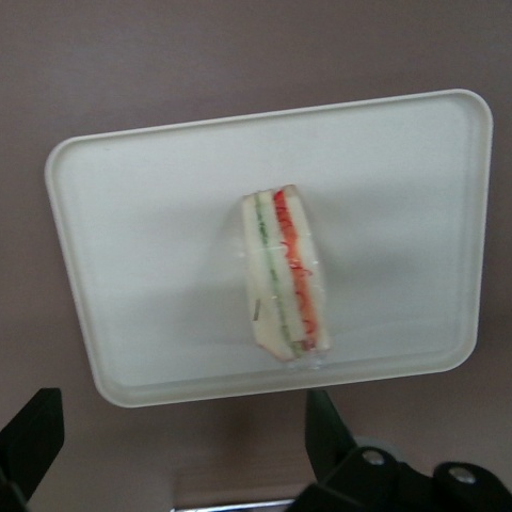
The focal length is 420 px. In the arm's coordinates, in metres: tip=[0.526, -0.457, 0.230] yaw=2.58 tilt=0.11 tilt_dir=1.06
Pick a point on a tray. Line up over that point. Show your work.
Tray: at (153, 213)
Where the gripper would land: (202, 251)
Error right in the picture: about -0.043 m
Error up in the picture: about 0.037 m
Picture right, in the arm's axes = (cos(yaw), sin(yaw)) = (cos(2.58), sin(2.58)) = (-0.846, 0.533)
Picture up, in the arm's axes = (-sin(yaw), cos(yaw)) = (-0.533, -0.846)
Move = error right * picture right + error up * picture up = -0.043 * (-0.846, 0.533) + 0.037 * (-0.533, -0.846) = (0.017, -0.054) m
Goal = tip + move = (0.526, -0.457) + (0.017, -0.054) = (0.543, -0.511) m
Length of the move = sqrt(0.017^2 + (-0.054)^2) = 0.057 m
Already lined up (within 0.02 m)? 0.057 >= 0.02, so no
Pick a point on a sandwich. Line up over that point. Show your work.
Sandwich: at (285, 271)
Where the gripper would land: (202, 251)
Error right in the picture: about 0.068 m
Error up in the picture: about -0.002 m
Picture right, in the arm's axes = (cos(yaw), sin(yaw)) = (cos(2.58), sin(2.58)) = (-0.846, 0.533)
Picture up, in the arm's axes = (-sin(yaw), cos(yaw)) = (-0.533, -0.846)
Move = error right * picture right + error up * picture up = 0.068 * (-0.846, 0.533) + (-0.002) * (-0.533, -0.846) = (-0.056, 0.038) m
Goal = tip + move = (0.526, -0.457) + (-0.056, 0.038) = (0.470, -0.419) m
Length of the move = sqrt((-0.056)^2 + 0.038^2) = 0.068 m
Already lined up (within 0.02 m)? 0.068 >= 0.02, so no
